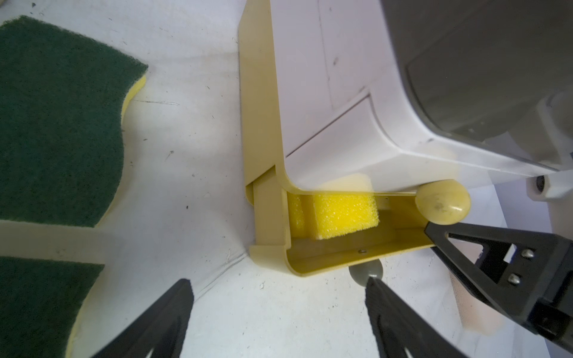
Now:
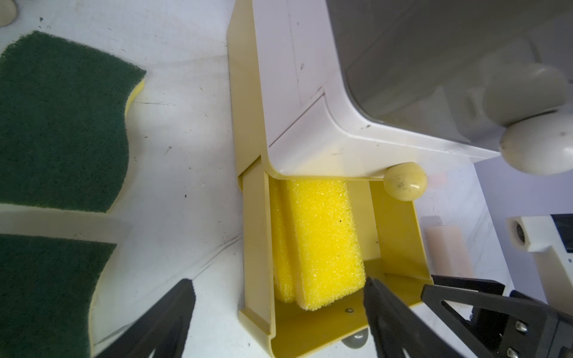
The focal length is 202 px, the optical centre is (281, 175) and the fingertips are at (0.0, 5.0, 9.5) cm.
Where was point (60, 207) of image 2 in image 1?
[38, 222]
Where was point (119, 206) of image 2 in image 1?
[110, 218]
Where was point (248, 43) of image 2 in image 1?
[262, 40]
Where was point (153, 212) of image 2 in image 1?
[149, 226]
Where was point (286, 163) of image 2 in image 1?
[307, 177]
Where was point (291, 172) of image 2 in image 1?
[312, 187]
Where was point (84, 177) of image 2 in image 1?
[70, 185]
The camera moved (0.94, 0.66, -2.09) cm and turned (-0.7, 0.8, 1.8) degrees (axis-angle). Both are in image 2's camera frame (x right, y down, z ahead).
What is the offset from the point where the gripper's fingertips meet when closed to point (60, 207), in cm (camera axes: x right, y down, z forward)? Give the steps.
Same point in image 1: (38, 222)
Lens distortion: small
With the camera's turn undone = (38, 222) rotated by (0.7, -0.8, -1.8) degrees = (33, 228)
Shift in x = 33 - 60 = -27 px
Pixels from centre = 33 - 281 = -248 px
Depth = (focal length * move right - pixels from centre * move ahead) / shift = (202 * 0.94 - (-248) * (-2.09)) / (-27) = (189.88 - 518.32) / (-27) = -328.44 / (-27) = 12.2 cm
Right of the camera = (x - centre x) * depth / focal length = (60 - 281) * 12.2 / 202 = -13.3 cm
Down from the camera = (y - centre y) * depth / focal length = (207 - 175) * 12.2 / 202 = 1.9 cm
From the fingertips = (right, down, depth) - fingertips = (-13.3, 1.9, 12.2) - (0.0, 5.0, 9.5) = (-13.3, -3.1, 2.7) cm
Between the fingers? no
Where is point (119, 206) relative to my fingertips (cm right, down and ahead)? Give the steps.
Same point in image 1: (110, 218)
Lens distortion: small
With the camera's turn undone = (110, 218) rotated by (0.7, -0.8, -1.8) degrees = (107, 221)
Shift in y = 221 - 206 = 15 px
Pixels from centre = 221 - 175 = 46 px
Depth = (focal length * move down - pixels from centre * move ahead) / shift = (202 * 0.66 - 46 * (-2.09)) / 15 = (133.32 - (-96.14)) / 15 = 229.46 / 15 = 15.3 cm
Right of the camera ≈ -12.3 cm
Down from the camera ≈ 2.2 cm
From the fingertips = (right, down, depth) - fingertips = (-12.3, 2.2, 15.3) - (0.0, 5.0, 9.5) = (-12.3, -2.8, 5.8) cm
Between the fingers? no
